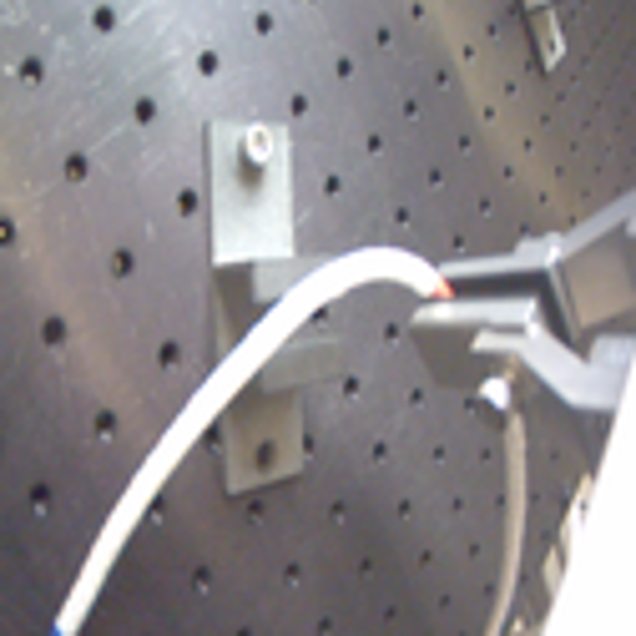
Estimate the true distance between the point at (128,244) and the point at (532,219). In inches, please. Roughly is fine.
8in

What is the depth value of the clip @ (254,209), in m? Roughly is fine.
0.16m

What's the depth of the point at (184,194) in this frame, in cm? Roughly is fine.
16cm

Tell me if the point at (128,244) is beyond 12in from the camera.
nope

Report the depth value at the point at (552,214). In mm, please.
270mm

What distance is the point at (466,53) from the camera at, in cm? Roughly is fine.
23cm

